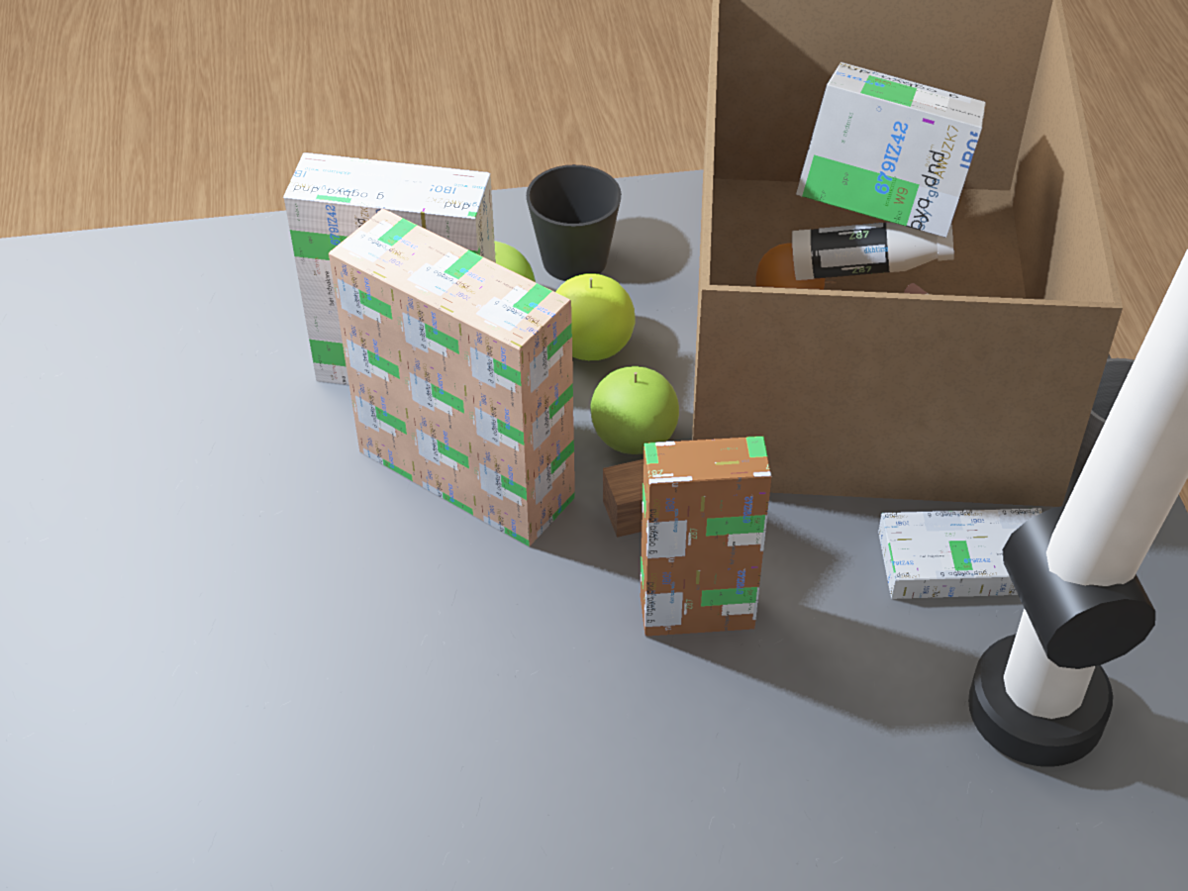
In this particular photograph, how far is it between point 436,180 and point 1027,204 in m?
0.562

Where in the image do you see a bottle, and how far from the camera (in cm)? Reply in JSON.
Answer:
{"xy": [865, 249], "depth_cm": 143.9}

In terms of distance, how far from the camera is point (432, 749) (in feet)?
4.069

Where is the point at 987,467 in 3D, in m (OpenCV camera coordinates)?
(0.311, 0.018, 1.363)

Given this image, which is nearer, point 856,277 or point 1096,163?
point 856,277

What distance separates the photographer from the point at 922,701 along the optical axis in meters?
1.267

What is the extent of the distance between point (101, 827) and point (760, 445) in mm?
530

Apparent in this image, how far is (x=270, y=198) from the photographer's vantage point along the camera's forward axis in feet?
8.696

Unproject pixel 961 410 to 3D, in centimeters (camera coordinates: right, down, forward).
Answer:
(28.1, -2.7, 131.7)

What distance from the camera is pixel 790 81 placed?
1.578 metres

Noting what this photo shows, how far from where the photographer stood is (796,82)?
5.179ft

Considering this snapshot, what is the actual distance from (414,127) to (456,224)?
1.492 metres

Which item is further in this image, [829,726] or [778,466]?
[778,466]

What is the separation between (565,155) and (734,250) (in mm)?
1168

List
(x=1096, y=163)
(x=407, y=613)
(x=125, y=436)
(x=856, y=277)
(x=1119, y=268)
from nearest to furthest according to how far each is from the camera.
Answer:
(x=407, y=613)
(x=125, y=436)
(x=856, y=277)
(x=1119, y=268)
(x=1096, y=163)

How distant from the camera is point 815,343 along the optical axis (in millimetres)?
1275

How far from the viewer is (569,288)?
57.88 inches

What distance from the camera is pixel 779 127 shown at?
1.617 metres
